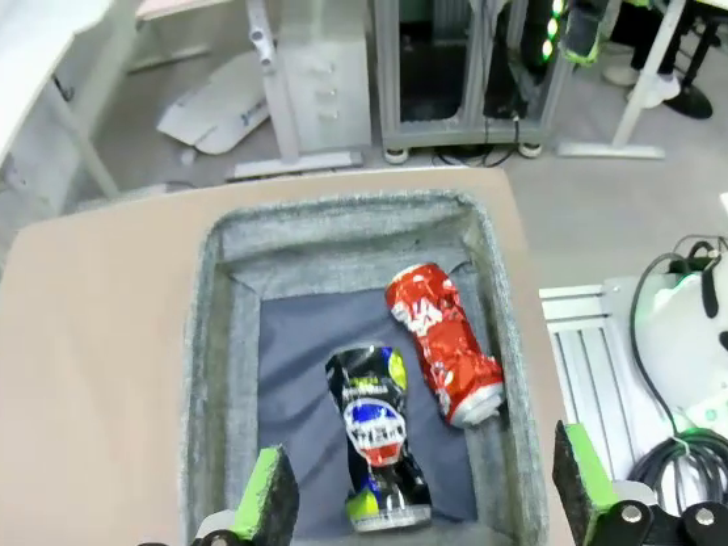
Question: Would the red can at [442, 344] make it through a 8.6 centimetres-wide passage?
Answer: Yes.

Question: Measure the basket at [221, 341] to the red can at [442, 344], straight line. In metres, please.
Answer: 0.18 metres.

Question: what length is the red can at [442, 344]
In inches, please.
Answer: 5 inches.

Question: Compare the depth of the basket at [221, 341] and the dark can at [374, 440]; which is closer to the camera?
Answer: The dark can.

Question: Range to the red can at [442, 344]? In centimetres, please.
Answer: 35 centimetres.

